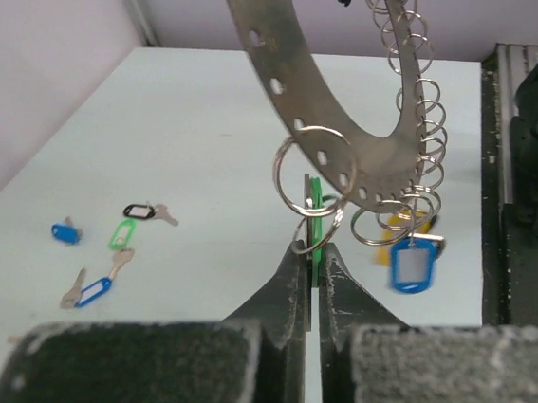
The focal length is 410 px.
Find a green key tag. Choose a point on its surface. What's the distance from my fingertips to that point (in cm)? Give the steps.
Where the fingertips would meet: at (315, 252), depth ≈ 14.9 cm
Green key tag: at (120, 239), depth ≈ 54.0 cm
Ahead = object depth - fingertip depth = 54.0 - 14.9 = 39.1 cm
Right of the fingertips ≈ -26.4 cm
Down from the fingertips ≈ 3.4 cm
Straight-line distance = √(ahead² + right² + down²) = √(39.1² + (-26.4)² + 3.4²) = 47.3 cm
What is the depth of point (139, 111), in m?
0.718
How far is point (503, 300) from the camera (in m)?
0.445
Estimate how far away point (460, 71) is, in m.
0.708
